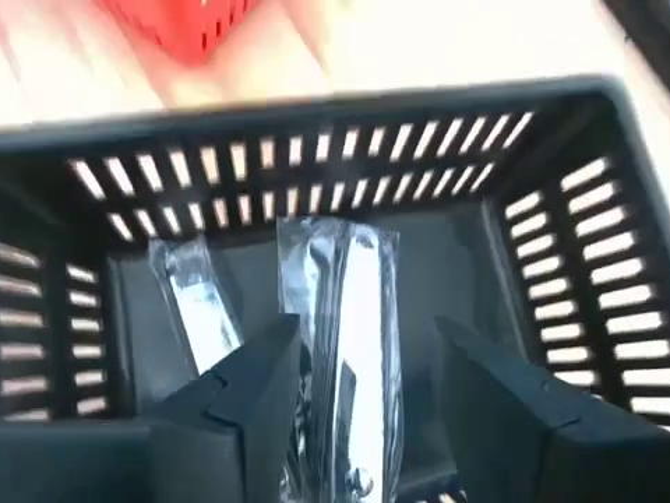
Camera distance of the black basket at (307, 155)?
About 11.1 cm.
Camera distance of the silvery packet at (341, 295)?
About 12.8 cm.
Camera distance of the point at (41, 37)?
About 15.1 cm.
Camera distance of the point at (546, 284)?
About 14.1 cm.
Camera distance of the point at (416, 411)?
About 13.6 cm.
